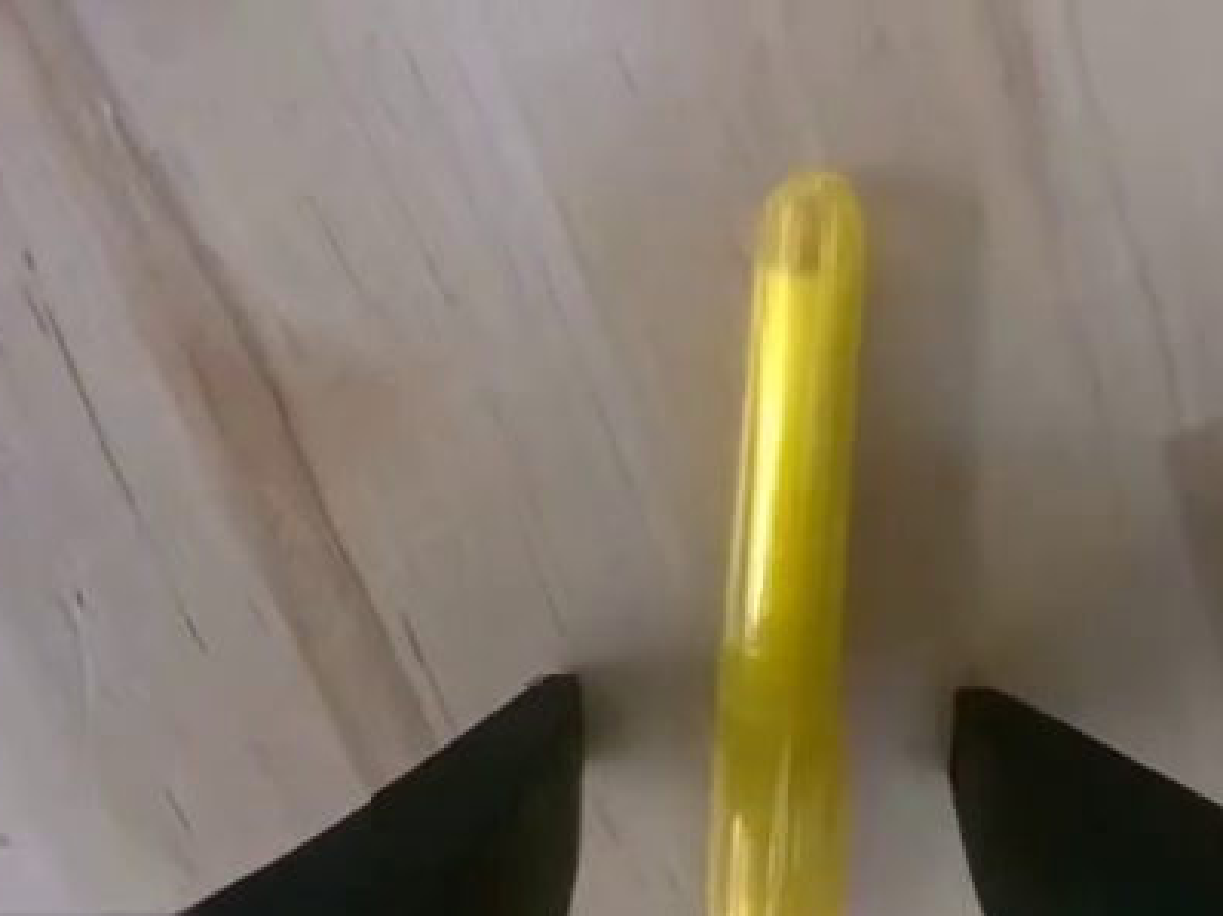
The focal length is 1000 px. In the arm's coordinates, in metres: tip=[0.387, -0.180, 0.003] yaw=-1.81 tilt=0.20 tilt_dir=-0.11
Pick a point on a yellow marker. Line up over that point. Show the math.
Yellow marker: at (789, 583)
Where the gripper would land: (789, 732)
Gap right in the image: about 0.000 m
Gap up in the image: about 0.018 m
Image right, in the arm's axes = (cos(yaw), sin(yaw)) = (cos(-1.81), sin(-1.81)) = (-0.237, -0.972)
Image up, in the arm's axes = (-sin(yaw), cos(yaw)) = (0.972, -0.237)
Move = gap right * image right + gap up * image up = 0.000 * (-0.237, -0.972) + 0.018 * (0.972, -0.237) = (0.017, -0.004) m
Target = tip + move = (0.387, -0.180) + (0.017, -0.004) = (0.404, -0.184) m
Length of the move = sqrt(0.017^2 + (-0.004)^2) = 0.017 m
Lined up to begin with (within 0.02 m)? 0.017 < 0.02, so yes
